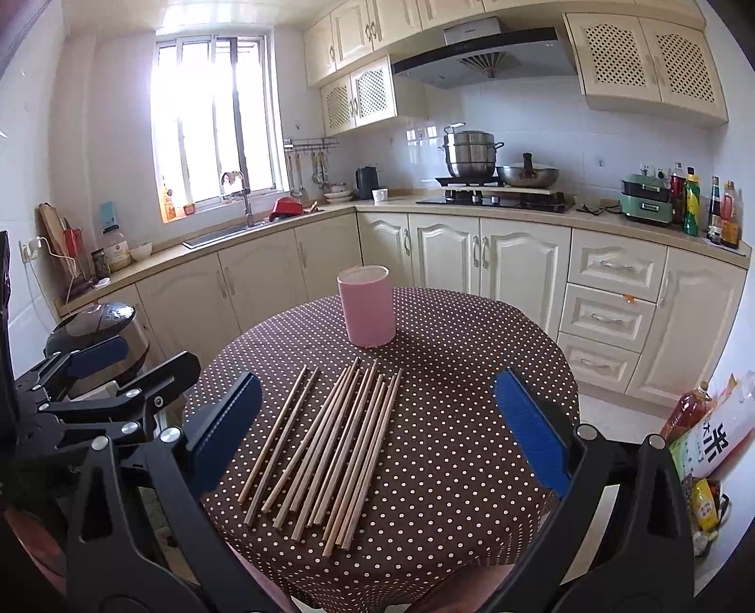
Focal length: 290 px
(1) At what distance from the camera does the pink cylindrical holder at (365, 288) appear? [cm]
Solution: 42.5 cm from the camera.
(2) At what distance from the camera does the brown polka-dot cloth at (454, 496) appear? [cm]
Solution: 20.9 cm from the camera.
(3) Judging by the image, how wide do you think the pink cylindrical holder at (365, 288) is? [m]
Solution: 0.078 m or so.
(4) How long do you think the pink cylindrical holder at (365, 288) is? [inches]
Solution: Maybe 5.2 in.
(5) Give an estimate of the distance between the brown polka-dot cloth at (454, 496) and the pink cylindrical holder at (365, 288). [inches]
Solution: Best guess: 11.8 in.
